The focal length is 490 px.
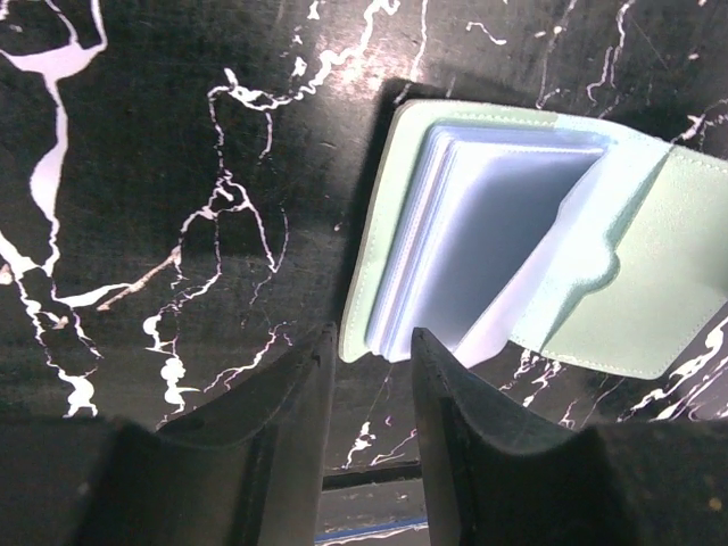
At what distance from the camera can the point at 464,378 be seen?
0.100 meters

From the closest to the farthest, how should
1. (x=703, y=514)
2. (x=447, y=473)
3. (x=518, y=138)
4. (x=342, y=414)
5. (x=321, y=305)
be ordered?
1. (x=703, y=514)
2. (x=447, y=473)
3. (x=518, y=138)
4. (x=321, y=305)
5. (x=342, y=414)

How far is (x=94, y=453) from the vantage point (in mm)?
33

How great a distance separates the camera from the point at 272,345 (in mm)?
195

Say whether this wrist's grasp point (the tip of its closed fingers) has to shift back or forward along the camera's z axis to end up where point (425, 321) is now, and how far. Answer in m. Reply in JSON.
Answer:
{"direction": "forward", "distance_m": 0.046}

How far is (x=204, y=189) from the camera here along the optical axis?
0.144 meters

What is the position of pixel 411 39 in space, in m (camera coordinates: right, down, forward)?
(0.013, -0.062, 0.131)

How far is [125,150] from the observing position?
13.1 cm

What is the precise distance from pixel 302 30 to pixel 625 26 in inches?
3.78

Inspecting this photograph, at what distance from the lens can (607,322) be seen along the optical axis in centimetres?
20.4

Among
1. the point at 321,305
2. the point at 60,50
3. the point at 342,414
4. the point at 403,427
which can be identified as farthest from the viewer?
the point at 403,427

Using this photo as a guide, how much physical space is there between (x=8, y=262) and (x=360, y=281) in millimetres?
108

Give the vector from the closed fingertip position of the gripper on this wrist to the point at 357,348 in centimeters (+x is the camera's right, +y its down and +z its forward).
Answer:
(-0.4, 1.2, 5.5)

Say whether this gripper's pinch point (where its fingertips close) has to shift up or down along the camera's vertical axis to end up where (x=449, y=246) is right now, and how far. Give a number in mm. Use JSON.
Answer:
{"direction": "up", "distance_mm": 29}

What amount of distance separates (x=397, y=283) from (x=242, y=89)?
86mm

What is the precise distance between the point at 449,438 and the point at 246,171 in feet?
0.332

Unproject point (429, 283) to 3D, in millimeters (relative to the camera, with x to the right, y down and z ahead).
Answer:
(24, 4, 182)

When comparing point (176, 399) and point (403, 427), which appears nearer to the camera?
point (176, 399)

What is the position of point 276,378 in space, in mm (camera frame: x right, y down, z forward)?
(-18, 21, 100)

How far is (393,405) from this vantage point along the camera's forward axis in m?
0.248

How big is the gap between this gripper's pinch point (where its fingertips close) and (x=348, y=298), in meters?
0.039

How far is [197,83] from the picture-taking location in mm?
125

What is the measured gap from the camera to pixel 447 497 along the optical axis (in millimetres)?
73

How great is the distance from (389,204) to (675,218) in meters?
0.103

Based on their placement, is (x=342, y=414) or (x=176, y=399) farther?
(x=342, y=414)

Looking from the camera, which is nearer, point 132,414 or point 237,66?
point 237,66

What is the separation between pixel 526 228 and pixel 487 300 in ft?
0.115
